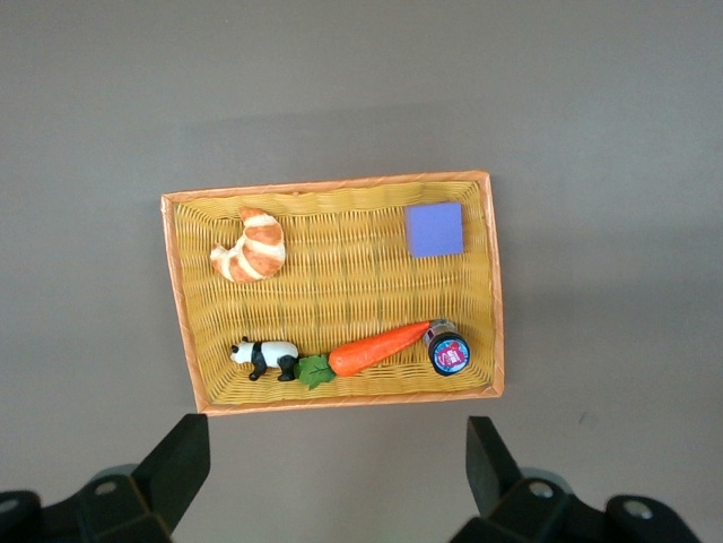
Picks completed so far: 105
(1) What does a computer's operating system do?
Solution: It manages the computer's hardware and lets other programs run on it.
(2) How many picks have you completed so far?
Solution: I have completed 105 picks so far.
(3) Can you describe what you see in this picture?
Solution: A yellow wicker basket on a grey surface holds a croissant, a blue-purple block, a toy panda, a carrot and a small dark jar, with two black gripper fingers at the bottom edge.
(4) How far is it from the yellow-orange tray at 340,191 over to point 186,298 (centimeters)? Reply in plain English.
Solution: approx 23.5 cm
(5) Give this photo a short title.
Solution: Assorted Items in a Wicker Basket
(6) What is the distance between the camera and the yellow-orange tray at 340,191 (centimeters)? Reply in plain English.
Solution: Around 53.3 cm.
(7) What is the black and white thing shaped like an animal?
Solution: It is a toy panda.
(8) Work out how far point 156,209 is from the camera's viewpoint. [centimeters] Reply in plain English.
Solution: 58.6 cm or so.
